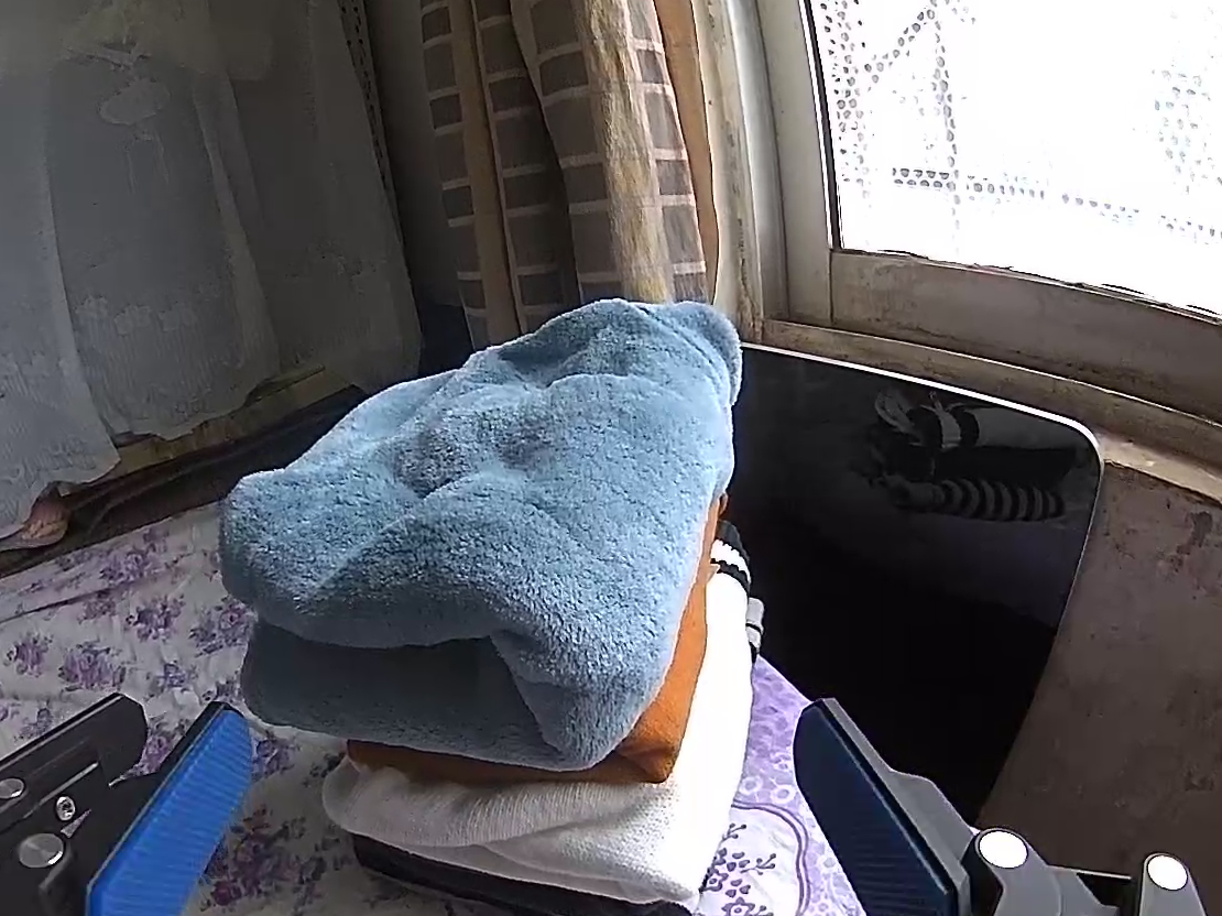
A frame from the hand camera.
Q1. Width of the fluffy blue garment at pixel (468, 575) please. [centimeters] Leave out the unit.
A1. 16.6

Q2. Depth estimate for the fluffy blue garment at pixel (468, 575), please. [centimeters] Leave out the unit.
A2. 18.2

